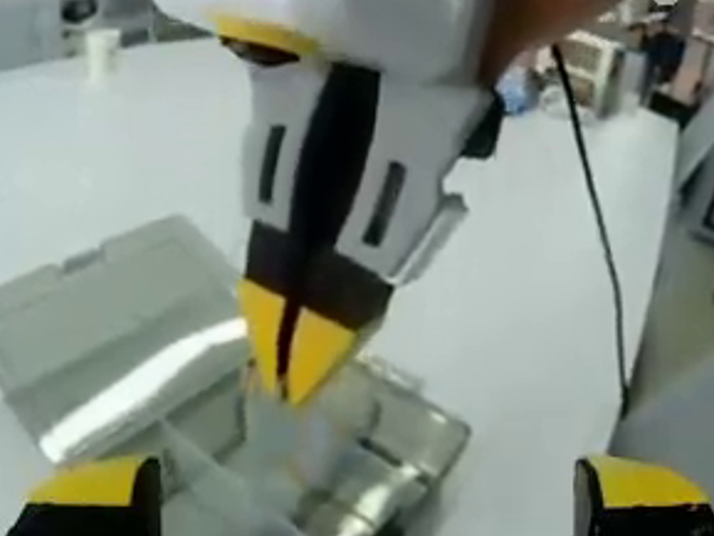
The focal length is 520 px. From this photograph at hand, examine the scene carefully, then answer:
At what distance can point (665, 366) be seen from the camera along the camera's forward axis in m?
1.590

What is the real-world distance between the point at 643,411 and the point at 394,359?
0.185m

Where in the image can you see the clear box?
(226, 433)

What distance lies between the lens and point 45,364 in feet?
0.777

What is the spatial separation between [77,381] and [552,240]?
488 millimetres

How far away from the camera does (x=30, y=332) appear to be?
9.55 inches

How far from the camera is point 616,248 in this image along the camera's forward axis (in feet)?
1.873

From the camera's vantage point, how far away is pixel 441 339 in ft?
1.279

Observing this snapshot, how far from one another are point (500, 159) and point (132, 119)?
550mm

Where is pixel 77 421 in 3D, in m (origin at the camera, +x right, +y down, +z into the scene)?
(-0.136, 0.076, 0.222)

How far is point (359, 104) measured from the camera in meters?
0.162

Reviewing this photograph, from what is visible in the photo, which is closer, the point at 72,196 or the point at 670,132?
the point at 72,196

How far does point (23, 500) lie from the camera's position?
0.216 m

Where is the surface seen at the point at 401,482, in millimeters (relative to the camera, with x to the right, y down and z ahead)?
(21, 100, 229)

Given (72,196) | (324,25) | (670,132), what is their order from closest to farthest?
(324,25) < (72,196) < (670,132)

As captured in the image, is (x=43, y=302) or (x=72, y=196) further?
(x=72, y=196)

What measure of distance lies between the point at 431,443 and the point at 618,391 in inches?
7.58

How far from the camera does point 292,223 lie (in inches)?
6.60
